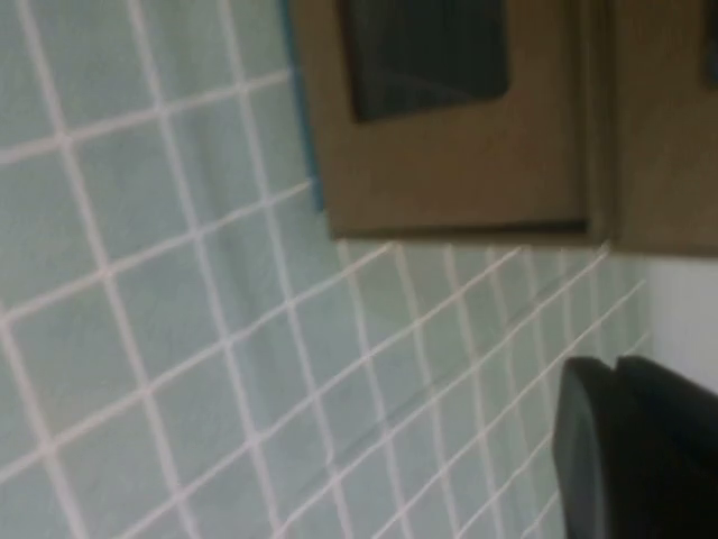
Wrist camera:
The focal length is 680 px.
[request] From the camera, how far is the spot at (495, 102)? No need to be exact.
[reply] 24 cm
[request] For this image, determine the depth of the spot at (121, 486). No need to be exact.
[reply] 27 cm
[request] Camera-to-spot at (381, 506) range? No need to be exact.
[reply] 38 cm
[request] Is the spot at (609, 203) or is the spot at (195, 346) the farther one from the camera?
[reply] The spot at (195, 346)
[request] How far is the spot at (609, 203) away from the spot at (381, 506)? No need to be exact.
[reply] 22 cm
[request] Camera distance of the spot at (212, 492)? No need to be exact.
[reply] 30 cm
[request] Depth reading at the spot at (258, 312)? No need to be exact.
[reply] 31 cm
